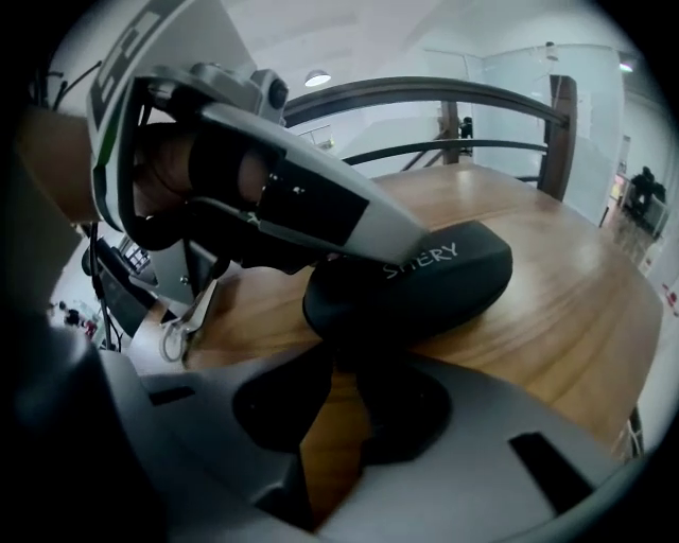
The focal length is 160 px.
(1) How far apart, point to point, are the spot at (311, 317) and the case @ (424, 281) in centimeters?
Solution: 6.8 centimetres or so.
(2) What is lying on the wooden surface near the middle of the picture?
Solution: It is a black case with light lettering on it.
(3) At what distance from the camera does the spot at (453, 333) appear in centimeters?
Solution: I'd estimate 9.5 centimetres.
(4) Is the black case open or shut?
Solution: It's shut.
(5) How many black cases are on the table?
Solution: There is one black case on the table.
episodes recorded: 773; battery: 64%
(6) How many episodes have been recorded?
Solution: 773 episodes
